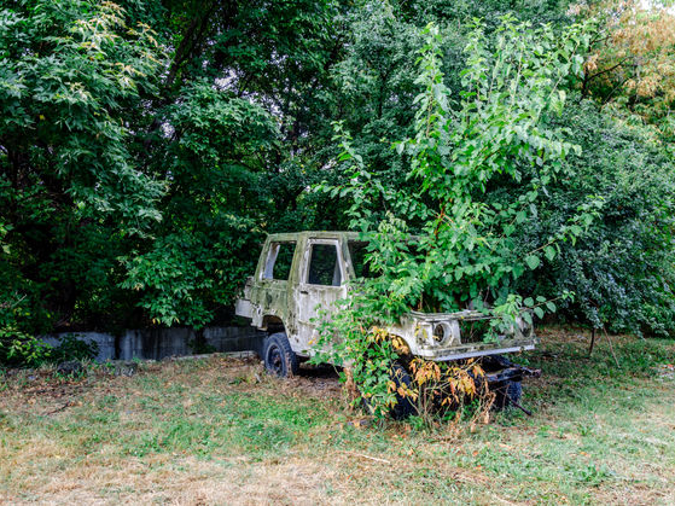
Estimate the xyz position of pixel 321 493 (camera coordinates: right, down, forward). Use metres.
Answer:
(-0.12, 1.77, 3.58)

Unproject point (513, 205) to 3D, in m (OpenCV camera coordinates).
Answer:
(1.79, -0.48, 4.90)

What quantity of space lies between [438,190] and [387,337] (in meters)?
1.65

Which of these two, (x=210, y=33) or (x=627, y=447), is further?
(x=210, y=33)

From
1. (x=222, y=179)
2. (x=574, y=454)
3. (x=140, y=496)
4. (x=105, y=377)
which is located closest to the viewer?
(x=140, y=496)

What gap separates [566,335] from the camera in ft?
38.0

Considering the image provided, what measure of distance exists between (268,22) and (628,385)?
847 cm

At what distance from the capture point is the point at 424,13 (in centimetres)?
947

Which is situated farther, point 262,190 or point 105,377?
point 262,190

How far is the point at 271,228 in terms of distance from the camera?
9534 mm

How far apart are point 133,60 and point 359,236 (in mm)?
3909

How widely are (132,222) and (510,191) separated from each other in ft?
17.5

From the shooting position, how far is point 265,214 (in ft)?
31.7

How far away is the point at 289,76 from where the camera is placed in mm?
10367

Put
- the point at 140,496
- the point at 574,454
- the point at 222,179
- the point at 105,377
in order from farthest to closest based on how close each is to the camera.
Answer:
the point at 222,179 > the point at 105,377 > the point at 574,454 > the point at 140,496

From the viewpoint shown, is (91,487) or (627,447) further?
(627,447)

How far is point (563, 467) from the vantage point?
394 cm

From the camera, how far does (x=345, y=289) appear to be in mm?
5753

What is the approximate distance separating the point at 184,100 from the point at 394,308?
6.16 meters

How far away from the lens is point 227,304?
8.91 meters

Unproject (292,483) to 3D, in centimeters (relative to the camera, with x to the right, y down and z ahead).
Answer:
(-34, 177, 373)

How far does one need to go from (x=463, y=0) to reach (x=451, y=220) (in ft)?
20.1

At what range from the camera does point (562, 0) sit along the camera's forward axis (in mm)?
9778
